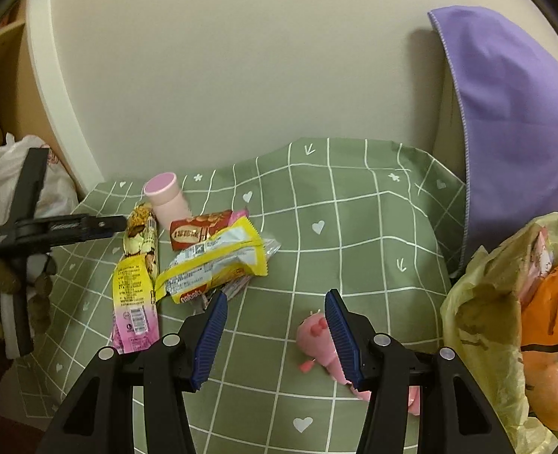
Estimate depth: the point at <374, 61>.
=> About 21 cm.
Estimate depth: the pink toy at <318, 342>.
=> About 16 cm.
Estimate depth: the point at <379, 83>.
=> About 23 cm.
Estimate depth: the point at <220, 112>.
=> About 29 cm.
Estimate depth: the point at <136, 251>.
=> About 24 cm.
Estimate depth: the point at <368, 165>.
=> About 25 cm.
